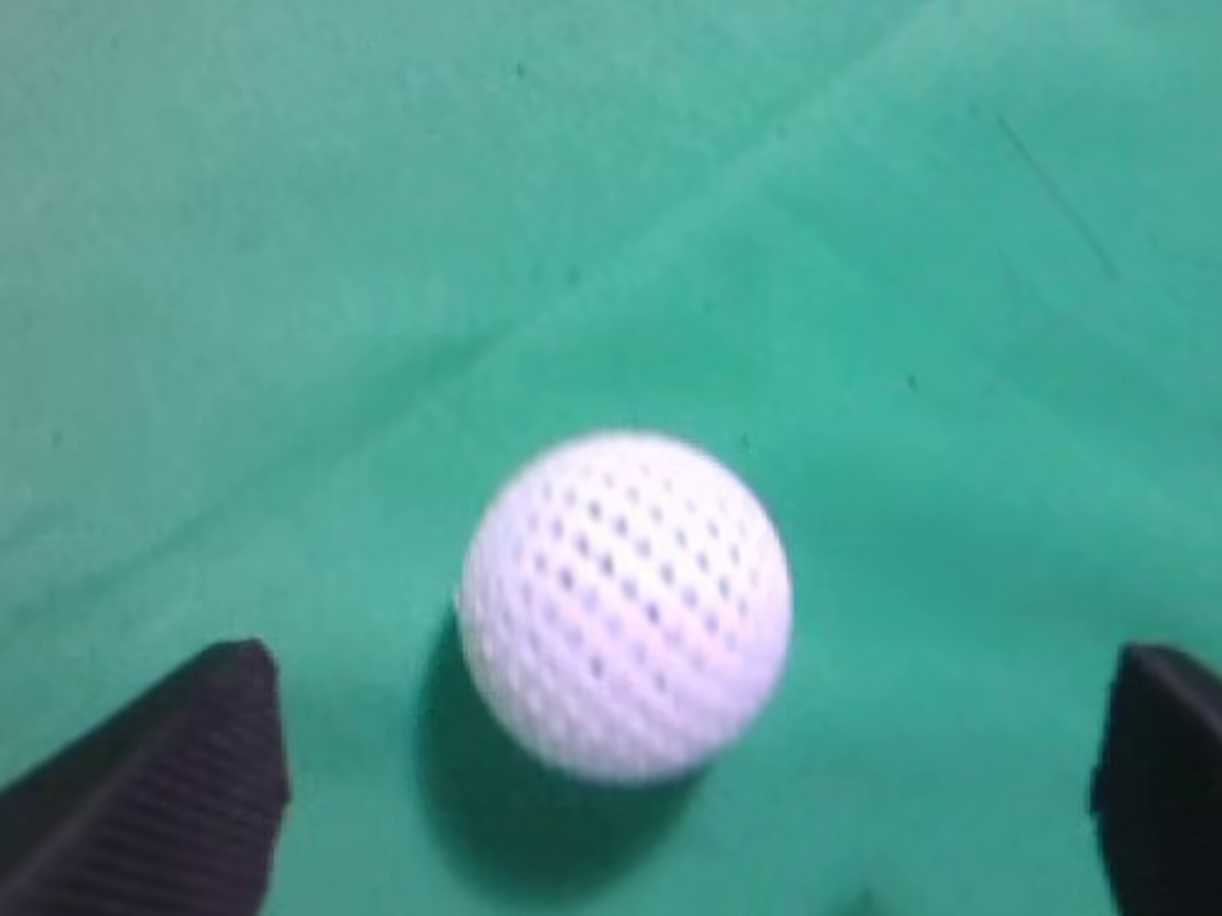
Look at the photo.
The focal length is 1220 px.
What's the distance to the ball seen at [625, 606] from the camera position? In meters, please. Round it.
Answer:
0.13 meters
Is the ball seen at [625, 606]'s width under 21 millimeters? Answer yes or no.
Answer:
no
